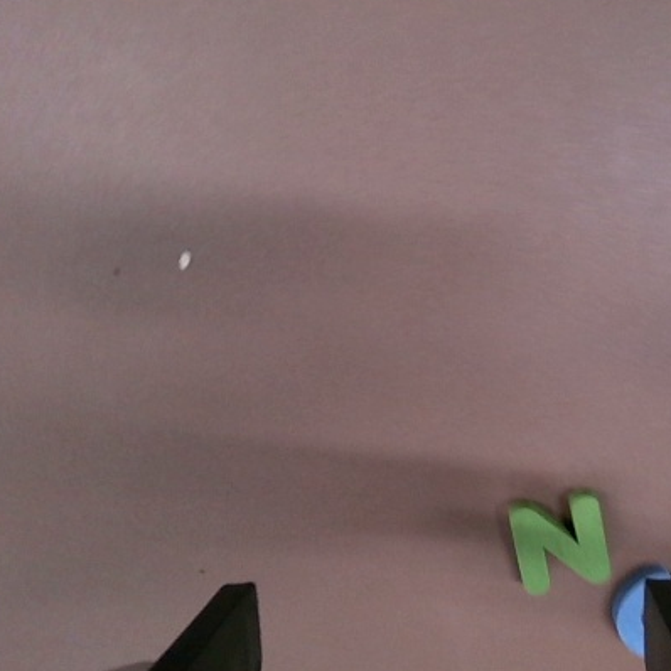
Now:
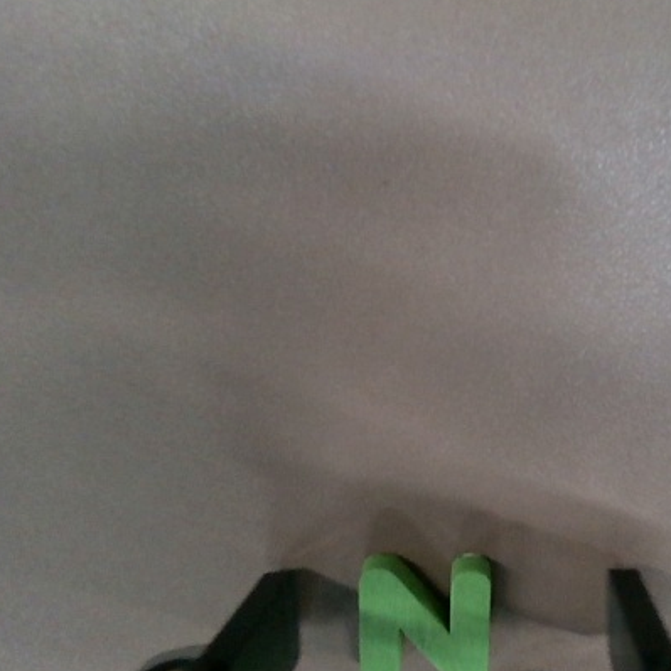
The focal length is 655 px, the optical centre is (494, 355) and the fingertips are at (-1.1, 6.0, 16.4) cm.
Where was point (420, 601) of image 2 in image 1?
[554, 526]
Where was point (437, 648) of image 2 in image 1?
[572, 556]
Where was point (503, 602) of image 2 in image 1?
[612, 517]
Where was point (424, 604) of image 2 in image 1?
[557, 527]
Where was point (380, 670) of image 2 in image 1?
[536, 578]
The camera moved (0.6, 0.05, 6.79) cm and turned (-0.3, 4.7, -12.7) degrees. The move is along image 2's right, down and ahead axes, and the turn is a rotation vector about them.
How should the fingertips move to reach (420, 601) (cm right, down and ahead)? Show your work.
In image 1: (554, 526)
Lens distortion: small
With the camera's turn undone = (554, 526) rotated by (0.3, -4.7, 12.7) degrees = (462, 525)
Parallax in y = 525 − 601 = -76 px
Pixels from centre = 525 − 355 = 170 px
Depth = (focal length × move down − pixels from centre × move ahead) / parallax = (655 × 0.05 − 170 × 6.79) / (-76) = (32.75 − 1154.3) / (-76) = -1121.55 / (-76) = 14.8 cm
Right of the camera = (x − centre x) × depth / focal length = (420 − 494) × 14.8 / 655 = -1.7 cm
Down from the camera = (y − centre y) × depth / focal length = (601 − 355) × 14.8 / 655 = 5.6 cm
From the fingertips = (right, down, depth) − fingertips = (-1.7, 5.6, 14.8) − (-1.1, 6.0, 16.4) = (-0.6, -0.4, -1.6) cm
Is that point where the fingertips would close? yes
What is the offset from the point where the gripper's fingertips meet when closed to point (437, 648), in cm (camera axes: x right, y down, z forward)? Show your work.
In image 1: (572, 556)
Lens distortion: small
With the camera's turn undone = (572, 556) rotated by (0.3, -4.7, 12.7) degrees = (473, 558)
Parallax in y = 558 − 648 = -90 px
Pixels from centre = 558 − 355 = 203 px
Depth = (focal length × move down − pixels from centre × move ahead) / parallax = (655 × 0.05 − 203 × 6.79) / (-90) = (32.75 − 1378.37) / (-90) = -1345.62 / (-90) = 15.0 cm
Right of the camera = (x − centre x) × depth / focal length = (437 − 494) × 15.0 / 655 = -1.3 cm
Down from the camera = (y − centre y) × depth / focal length = (648 − 355) × 15.0 / 655 = 6.7 cm
From the fingertips = (right, down, depth) − fingertips = (-1.3, 6.7, 15.0) − (-1.1, 6.0, 16.4) = (-0.2, 0.7, -1.4) cm
Is that point where the fingertips would close? yes
